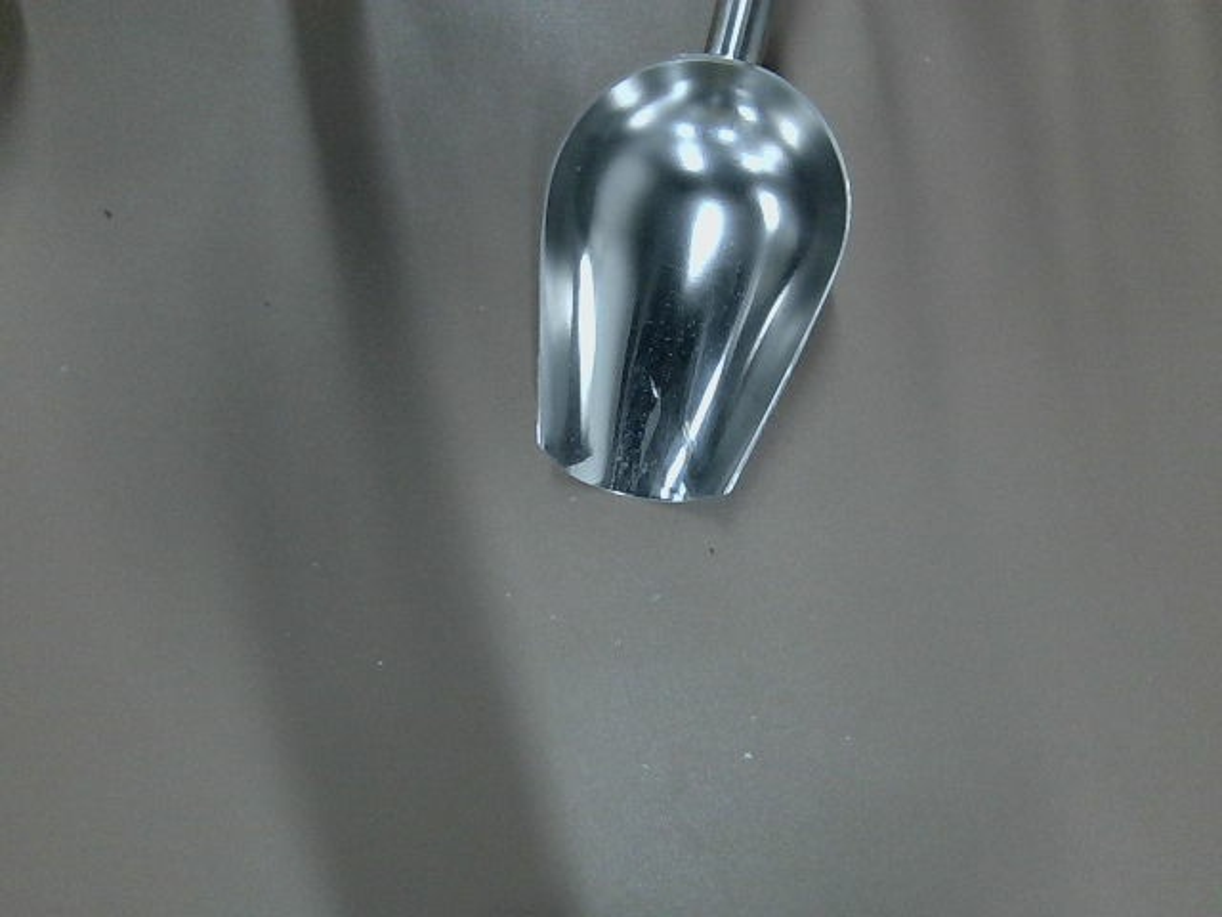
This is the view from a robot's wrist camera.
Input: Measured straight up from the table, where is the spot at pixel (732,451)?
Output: about 1.7 cm
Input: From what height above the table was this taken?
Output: about 32.5 cm
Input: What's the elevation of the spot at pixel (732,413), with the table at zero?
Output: about 1.9 cm
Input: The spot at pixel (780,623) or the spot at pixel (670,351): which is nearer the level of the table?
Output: the spot at pixel (780,623)
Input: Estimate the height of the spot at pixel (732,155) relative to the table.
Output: about 3.5 cm
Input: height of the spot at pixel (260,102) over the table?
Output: about 0.0 cm
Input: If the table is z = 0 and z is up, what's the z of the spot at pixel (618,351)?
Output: about 2.2 cm
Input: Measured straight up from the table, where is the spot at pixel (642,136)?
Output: about 3.5 cm
